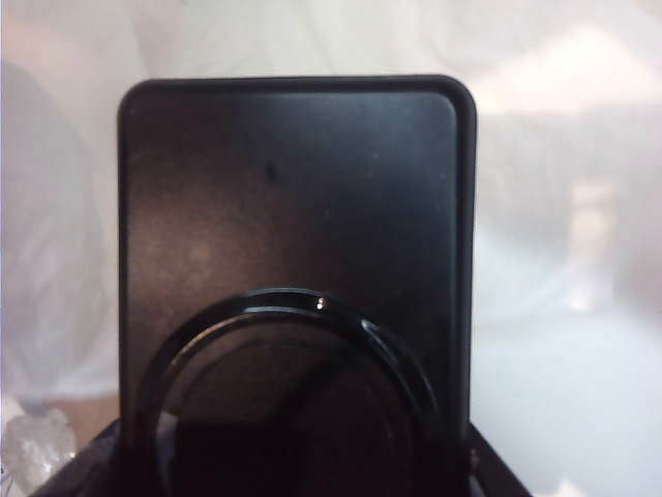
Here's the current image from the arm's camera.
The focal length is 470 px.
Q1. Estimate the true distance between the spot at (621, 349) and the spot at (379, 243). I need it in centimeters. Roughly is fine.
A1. 14cm.

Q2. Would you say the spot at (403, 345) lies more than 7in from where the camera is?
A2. No.

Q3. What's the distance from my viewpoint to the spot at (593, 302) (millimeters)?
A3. 179mm.

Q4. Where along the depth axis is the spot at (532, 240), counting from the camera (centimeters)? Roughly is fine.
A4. 19cm.

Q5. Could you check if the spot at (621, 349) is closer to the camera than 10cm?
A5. No.

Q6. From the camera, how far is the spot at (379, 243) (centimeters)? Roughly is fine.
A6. 8cm.

